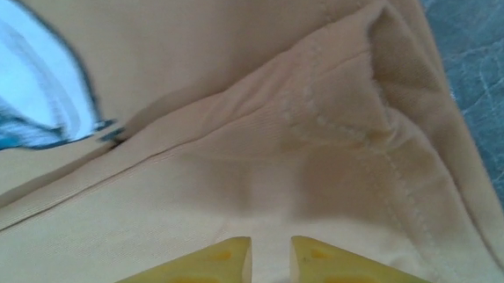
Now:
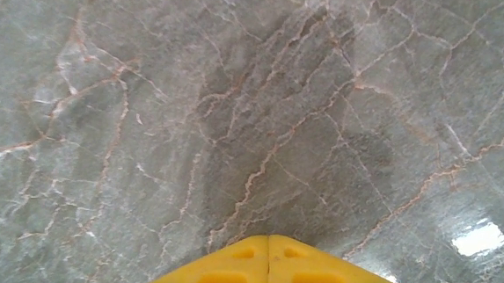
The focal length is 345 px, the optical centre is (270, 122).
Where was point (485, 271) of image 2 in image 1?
out of view
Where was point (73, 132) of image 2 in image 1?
out of view
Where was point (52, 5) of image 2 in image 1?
out of view
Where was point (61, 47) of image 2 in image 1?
out of view
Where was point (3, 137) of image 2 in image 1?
out of view
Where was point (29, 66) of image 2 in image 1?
out of view
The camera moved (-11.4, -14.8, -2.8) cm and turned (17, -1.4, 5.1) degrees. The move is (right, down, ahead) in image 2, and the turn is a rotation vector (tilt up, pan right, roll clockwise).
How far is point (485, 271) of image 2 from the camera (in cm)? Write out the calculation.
In image 1: out of view, so can't triangulate
Depth ≈ 9.7 cm
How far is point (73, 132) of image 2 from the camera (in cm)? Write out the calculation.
In image 1: out of view, so can't triangulate
Depth ≈ 9.8 cm
